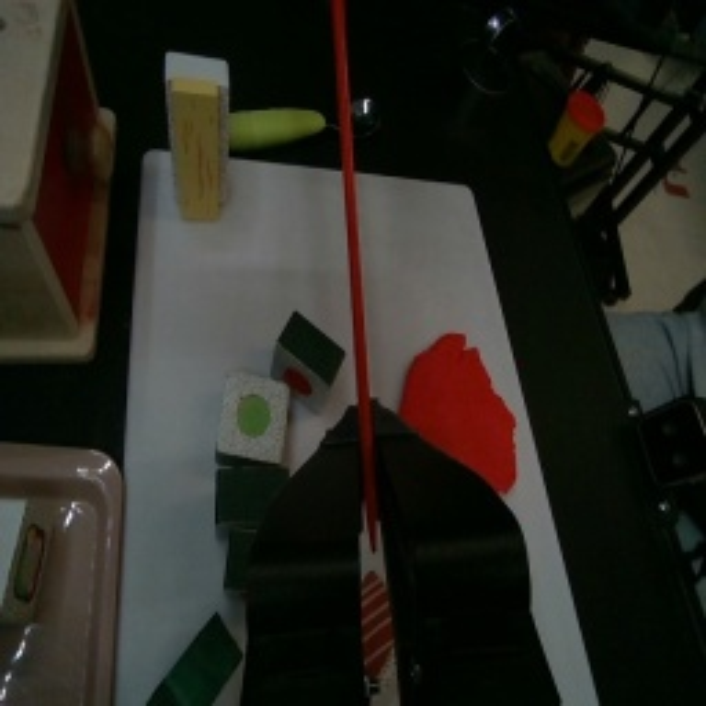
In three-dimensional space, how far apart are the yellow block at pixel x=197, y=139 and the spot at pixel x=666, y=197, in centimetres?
238.5 cm
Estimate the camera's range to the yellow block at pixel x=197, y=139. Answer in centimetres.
26.2 cm
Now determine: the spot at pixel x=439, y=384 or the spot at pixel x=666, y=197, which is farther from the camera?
the spot at pixel x=666, y=197
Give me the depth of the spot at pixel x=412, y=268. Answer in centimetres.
34.3 cm
